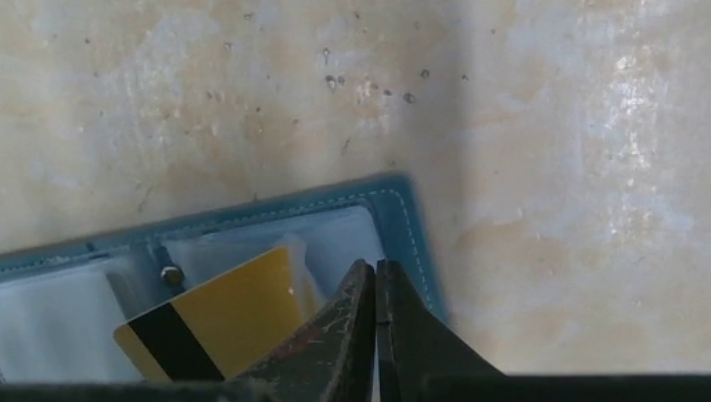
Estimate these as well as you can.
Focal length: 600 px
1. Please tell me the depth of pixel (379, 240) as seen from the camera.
Approximately 17.2 centimeters.
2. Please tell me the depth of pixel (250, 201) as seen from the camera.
Approximately 17.7 centimeters.
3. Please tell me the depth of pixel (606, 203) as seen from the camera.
Approximately 15.5 centimeters.
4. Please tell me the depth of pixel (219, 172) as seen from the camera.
Approximately 17.5 centimeters.
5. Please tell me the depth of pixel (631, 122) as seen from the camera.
Approximately 14.6 centimeters.
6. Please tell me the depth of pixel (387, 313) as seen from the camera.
Approximately 10.6 centimeters.
